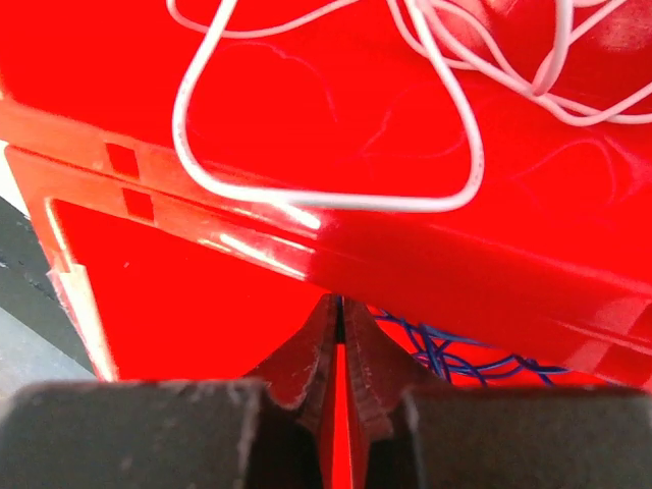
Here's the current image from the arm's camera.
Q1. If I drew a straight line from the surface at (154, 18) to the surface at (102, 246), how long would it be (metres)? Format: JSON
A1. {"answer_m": 0.056}

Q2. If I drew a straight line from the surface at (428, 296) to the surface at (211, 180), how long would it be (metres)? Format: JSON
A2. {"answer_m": 0.041}

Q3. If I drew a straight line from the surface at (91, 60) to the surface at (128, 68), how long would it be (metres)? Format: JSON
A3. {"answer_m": 0.007}

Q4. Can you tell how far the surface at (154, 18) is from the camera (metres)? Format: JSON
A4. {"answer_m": 0.104}

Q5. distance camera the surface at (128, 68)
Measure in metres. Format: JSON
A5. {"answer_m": 0.095}

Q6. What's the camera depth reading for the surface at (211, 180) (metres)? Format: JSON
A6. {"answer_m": 0.073}

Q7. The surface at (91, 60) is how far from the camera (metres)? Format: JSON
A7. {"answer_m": 0.092}

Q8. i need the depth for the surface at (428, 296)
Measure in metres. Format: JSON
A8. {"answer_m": 0.073}

